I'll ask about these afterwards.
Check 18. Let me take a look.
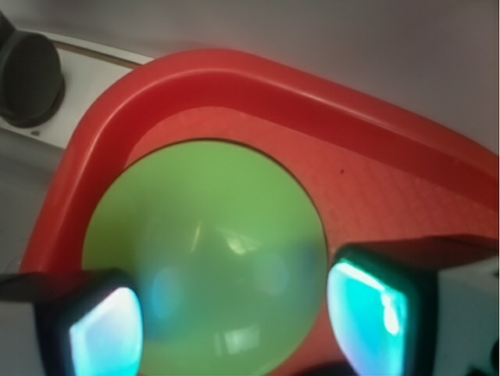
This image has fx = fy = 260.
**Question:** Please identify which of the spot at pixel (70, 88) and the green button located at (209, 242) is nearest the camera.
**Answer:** The green button located at (209, 242) is closer.

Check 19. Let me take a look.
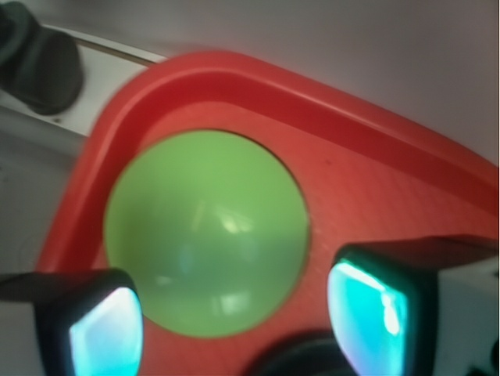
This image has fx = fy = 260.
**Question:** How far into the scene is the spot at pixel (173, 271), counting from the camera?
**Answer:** 8.4 cm or so.

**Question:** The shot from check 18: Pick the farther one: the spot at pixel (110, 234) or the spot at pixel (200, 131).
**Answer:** The more distant is the spot at pixel (200, 131).

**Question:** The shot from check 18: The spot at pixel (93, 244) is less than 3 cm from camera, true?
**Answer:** no

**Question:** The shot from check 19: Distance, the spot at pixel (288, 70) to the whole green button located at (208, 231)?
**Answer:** About 8.2 cm apart.

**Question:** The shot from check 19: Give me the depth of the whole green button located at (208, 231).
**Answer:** Depth: 8.5 cm.

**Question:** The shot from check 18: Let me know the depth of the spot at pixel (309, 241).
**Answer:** 7.3 cm, roughly.

